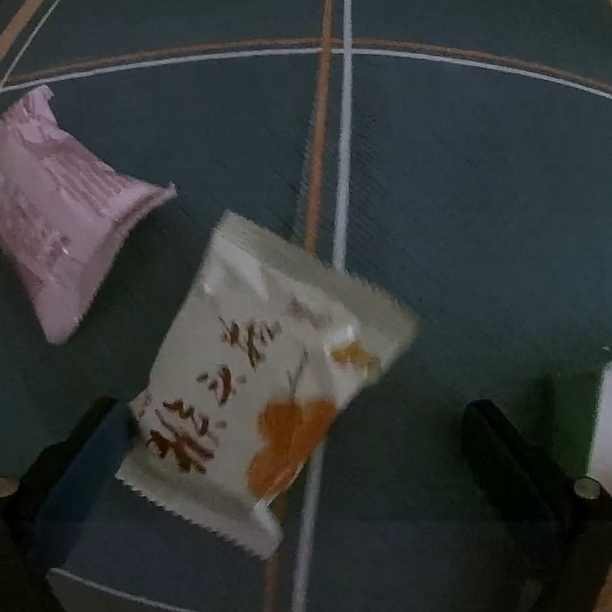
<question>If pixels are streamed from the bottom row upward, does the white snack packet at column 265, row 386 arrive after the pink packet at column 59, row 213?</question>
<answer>No.</answer>
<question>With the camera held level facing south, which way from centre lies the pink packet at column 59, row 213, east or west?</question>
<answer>East.</answer>
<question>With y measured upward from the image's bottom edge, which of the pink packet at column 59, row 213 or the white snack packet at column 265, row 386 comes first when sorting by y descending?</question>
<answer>The pink packet.</answer>
